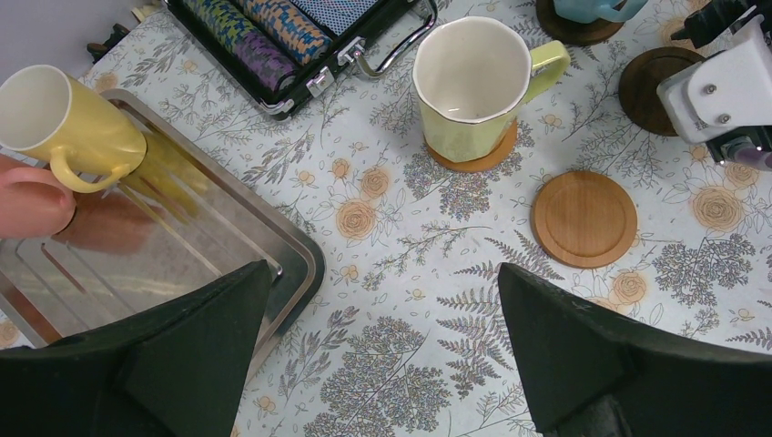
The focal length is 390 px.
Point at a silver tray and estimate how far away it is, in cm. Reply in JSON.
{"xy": [162, 232], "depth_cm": 40.9}
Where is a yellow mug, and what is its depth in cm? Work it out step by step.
Location: (63, 127)
Edges: (47, 160), (91, 90)
Apparent span = √((91 - 47)² + (160 - 90)²) = 83 px
Actual span ≈ 7.3 cm
Depth = focal length × actual span / apparent span = 390 × 7.3 / 83 = 34.3 cm
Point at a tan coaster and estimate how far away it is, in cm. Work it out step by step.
Location: (585, 216)
Edges: (532, 219), (636, 219)
Apparent span = 636 - 532 = 104 px
Actual span ≈ 9.1 cm
Depth = focal length × actual span / apparent span = 390 × 9.1 / 104 = 34.1 cm
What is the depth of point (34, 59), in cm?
43.9
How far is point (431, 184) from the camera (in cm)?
38.3
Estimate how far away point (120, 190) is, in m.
0.426
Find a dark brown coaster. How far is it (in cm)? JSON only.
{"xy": [663, 61], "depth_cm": 37.0}
